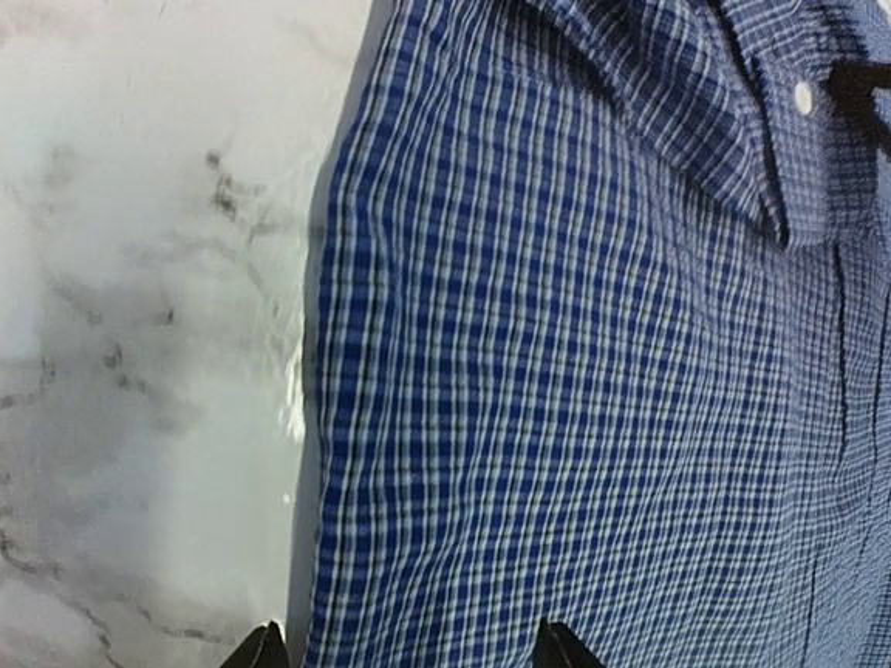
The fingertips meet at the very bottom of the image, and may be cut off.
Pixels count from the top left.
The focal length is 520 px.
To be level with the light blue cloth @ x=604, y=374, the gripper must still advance 6.4 centimeters.
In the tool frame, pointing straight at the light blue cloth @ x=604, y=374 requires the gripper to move up.
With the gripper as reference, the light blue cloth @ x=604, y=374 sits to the right.
